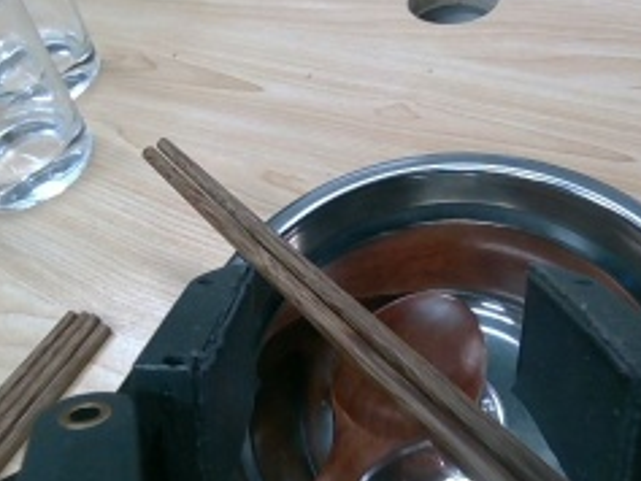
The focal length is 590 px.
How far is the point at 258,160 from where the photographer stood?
0.270 metres

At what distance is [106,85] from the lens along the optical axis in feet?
1.085

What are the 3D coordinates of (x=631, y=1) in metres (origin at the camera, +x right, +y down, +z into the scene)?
(0.159, -0.122, 0.300)

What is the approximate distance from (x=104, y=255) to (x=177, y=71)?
127 mm

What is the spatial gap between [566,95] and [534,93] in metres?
0.014

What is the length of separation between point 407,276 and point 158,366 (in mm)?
125

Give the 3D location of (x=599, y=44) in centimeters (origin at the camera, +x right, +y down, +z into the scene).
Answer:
(13.4, -9.4, 28.2)

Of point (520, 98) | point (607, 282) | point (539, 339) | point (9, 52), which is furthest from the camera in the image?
point (520, 98)

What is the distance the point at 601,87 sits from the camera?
0.262m

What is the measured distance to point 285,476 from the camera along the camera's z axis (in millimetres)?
146

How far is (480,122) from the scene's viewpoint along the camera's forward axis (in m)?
0.261

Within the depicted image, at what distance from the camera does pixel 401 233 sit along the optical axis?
0.185m

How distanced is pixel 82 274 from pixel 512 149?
0.186 meters

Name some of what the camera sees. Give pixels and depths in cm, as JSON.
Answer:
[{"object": "steel bowl", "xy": [634, 236], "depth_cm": 15.3}]

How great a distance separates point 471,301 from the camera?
0.186 metres

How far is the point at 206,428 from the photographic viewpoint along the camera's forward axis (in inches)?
2.87

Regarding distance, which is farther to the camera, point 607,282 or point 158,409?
point 607,282
